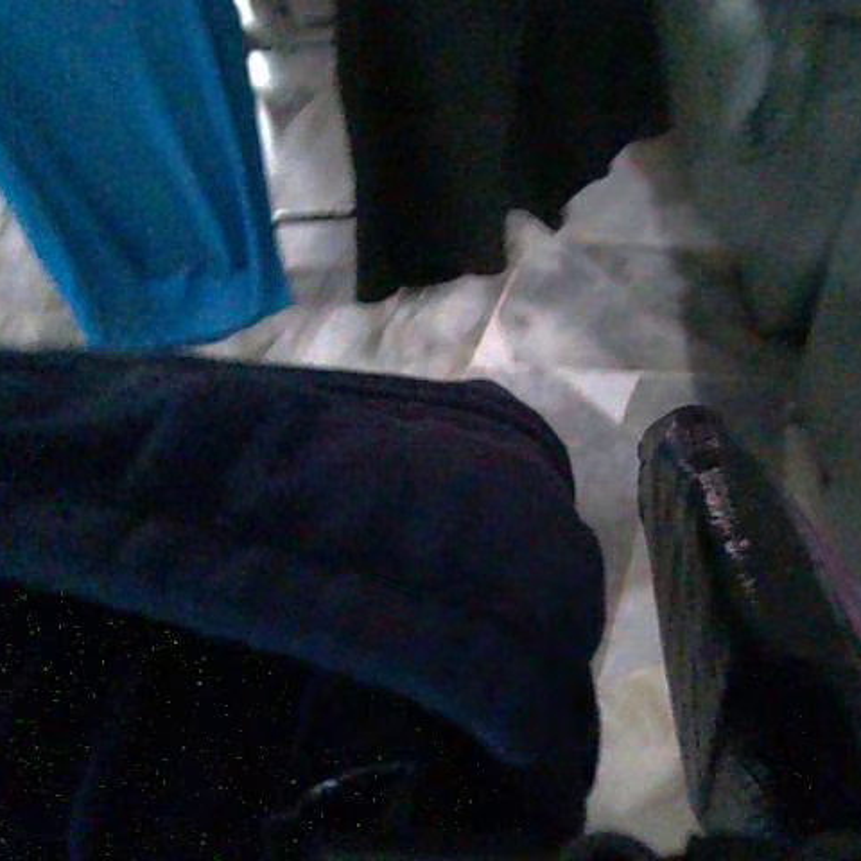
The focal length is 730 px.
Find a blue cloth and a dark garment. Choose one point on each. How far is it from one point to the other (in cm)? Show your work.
Blue cloth: at (108, 108), depth ≈ 67.7 cm
Dark garment: at (235, 574), depth ≈ 8.3 cm
Difference across the image ≈ 47.1 cm
Depth difference = 67.7 - 8.3 = 59.4 cm
Distance = √(difference across the image² + depth difference²) = √(47.1² + 59.4²) = 75.8 cm
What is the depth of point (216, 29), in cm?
72.0
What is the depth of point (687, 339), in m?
1.078
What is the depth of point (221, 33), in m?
0.725
